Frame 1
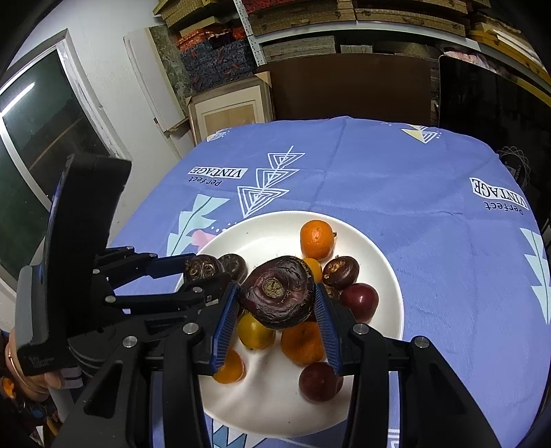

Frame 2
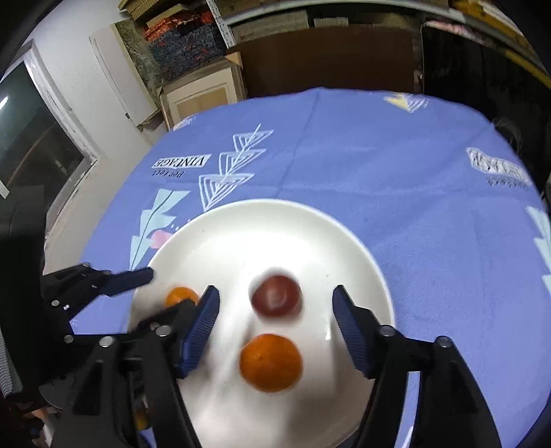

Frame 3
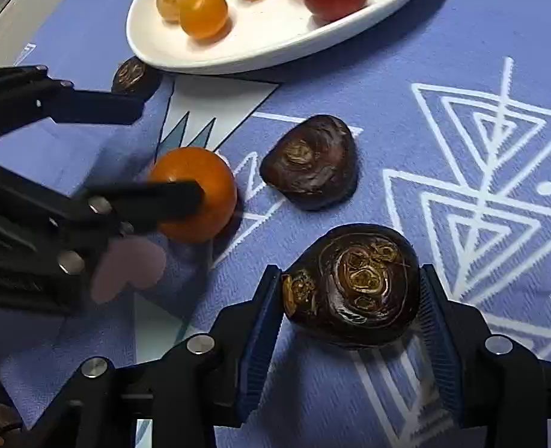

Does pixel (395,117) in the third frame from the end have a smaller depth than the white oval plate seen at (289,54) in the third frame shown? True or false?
false
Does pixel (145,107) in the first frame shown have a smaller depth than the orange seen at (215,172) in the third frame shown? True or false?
false
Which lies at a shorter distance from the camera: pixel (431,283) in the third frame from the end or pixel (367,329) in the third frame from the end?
pixel (367,329) in the third frame from the end
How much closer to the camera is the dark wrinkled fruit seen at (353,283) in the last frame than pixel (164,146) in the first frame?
109.4 cm
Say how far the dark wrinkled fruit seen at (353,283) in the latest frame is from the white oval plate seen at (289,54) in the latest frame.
approx. 12.6 cm
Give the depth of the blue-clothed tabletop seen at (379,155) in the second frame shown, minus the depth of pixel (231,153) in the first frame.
-24.6 cm
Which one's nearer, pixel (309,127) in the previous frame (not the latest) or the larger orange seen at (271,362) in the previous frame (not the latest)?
the larger orange seen at (271,362) in the previous frame (not the latest)
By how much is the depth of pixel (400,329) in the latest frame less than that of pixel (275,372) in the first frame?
7.6 cm
